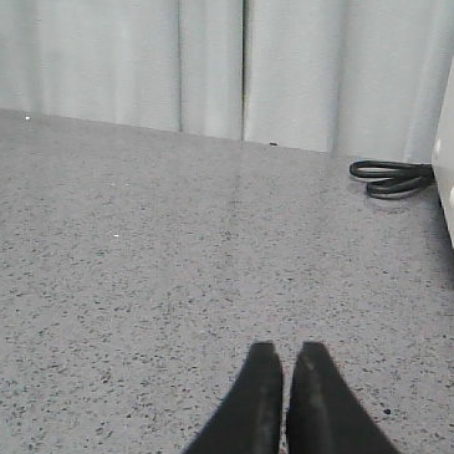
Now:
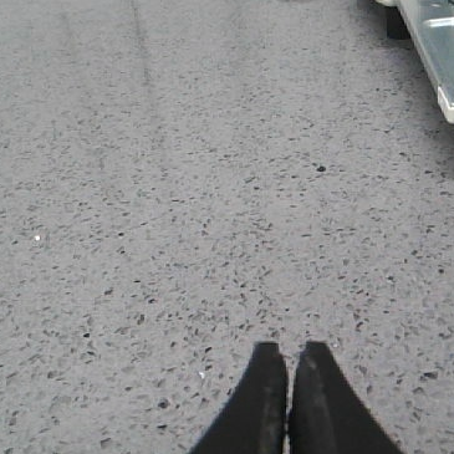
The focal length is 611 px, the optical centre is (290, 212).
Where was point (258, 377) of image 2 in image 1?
on the gripper
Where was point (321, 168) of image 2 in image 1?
[387, 409]
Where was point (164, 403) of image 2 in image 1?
out of view
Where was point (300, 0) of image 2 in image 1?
[386, 215]
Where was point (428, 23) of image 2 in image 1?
out of view
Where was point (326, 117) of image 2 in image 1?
[396, 354]
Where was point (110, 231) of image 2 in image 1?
hidden
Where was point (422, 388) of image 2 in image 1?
out of view
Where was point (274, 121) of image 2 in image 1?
[351, 345]
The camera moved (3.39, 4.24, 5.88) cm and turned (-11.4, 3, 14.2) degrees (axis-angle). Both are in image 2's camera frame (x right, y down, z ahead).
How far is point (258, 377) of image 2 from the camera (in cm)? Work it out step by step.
Match in image 1: it moves with the camera, so can't triangulate
Depth ≈ 9.6 cm
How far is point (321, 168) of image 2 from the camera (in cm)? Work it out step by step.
Match in image 1: (387, 409)
Lens distortion: small
With the camera's turn undone = (387, 409) rotated by (11.4, -3, -14.2) degrees = (380, 257)
Disparity in y = 257 − 168 = 89 px
Pixels from centre = 257 − 212 = 45 px
Depth = (focal length × move down − pixels from centre × move ahead) ÷ disparity = (611 × 4.24 − 45 × 5.88) ÷ 89 = (2590.64 − 264.6) ÷ 89 = 2326.04 ÷ 89 = 26.1 cm
